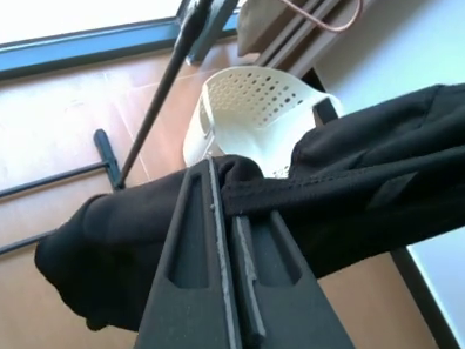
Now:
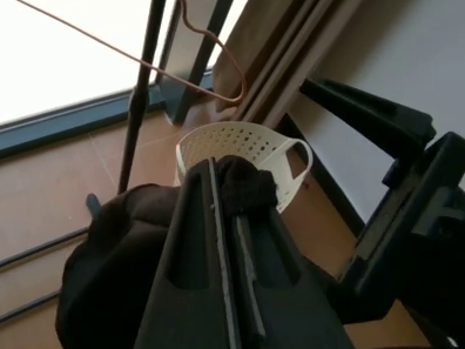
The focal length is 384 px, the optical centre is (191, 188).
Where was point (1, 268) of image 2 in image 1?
[1, 199]
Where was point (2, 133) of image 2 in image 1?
[6, 51]
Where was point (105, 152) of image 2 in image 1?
[116, 86]
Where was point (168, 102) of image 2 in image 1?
[189, 39]
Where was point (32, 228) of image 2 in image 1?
[35, 159]
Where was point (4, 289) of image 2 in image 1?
[3, 221]
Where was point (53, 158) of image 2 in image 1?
[60, 85]
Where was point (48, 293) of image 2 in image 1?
[50, 229]
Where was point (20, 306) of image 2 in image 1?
[20, 240]
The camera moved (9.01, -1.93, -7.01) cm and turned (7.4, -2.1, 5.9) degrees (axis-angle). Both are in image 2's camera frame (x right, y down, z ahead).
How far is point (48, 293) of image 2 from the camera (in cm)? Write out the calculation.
Match in image 1: (50, 229)
Lens distortion: small
With the camera's turn undone = (50, 229) rotated by (-7.4, 2.1, -5.9) degrees = (70, 293)
Disparity in x = 70 - 48 = 22 px
Pixels from centre = 70 - 191 = -121 px
Depth = (focal length × move right - pixels from centre × move ahead) / disparity = (384 × 9.01 - (-121) × (-7.01)) / 22 = (3459.84 - 848.21) / 22 = 2611.63 / 22 = 118.7 cm
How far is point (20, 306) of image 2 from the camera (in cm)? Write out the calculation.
Match in image 1: (20, 240)
Lens distortion: small
With the camera's turn undone = (20, 240) rotated by (-7.4, 2.1, -5.9) degrees = (41, 307)
Disparity in x = 41 - 20 = 21 px
Pixels from centre = 41 - 191 = -150 px
Depth = (focal length × move right - pixels from centre × move ahead) / disparity = (384 × 9.01 - (-150) × (-7.01)) / 21 = (3459.84 - 1051.5) / 21 = 2408.34 / 21 = 114.7 cm
